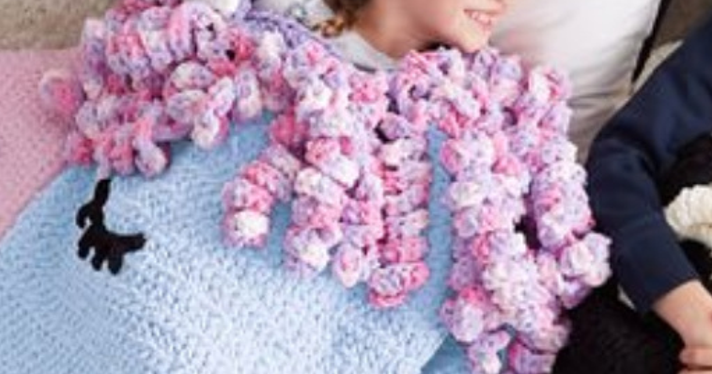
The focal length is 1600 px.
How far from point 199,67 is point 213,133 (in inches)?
2.6

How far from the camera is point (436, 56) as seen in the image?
50.7 inches

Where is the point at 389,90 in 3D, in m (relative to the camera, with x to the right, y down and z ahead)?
(0.03, -0.08, 1.27)

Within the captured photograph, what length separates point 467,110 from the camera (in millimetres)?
1252

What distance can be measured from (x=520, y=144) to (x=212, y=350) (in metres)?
0.29

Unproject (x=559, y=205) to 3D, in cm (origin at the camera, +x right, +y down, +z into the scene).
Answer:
(15, 1, 123)

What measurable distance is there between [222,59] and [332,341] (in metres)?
0.25

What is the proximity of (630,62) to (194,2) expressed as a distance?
1.26ft

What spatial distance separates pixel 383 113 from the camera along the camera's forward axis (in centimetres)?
126

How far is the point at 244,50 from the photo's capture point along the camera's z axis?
4.22 feet

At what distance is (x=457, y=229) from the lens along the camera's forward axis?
1.22m

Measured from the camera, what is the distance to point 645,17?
1.39 metres

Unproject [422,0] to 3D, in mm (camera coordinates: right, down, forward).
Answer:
(54, -151, 1315)

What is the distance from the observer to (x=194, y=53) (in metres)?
1.29

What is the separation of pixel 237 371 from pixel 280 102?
226 millimetres

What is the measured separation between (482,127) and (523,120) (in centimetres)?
4

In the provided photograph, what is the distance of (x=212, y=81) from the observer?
1.27 meters

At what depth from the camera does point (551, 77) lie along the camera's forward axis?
1310 millimetres
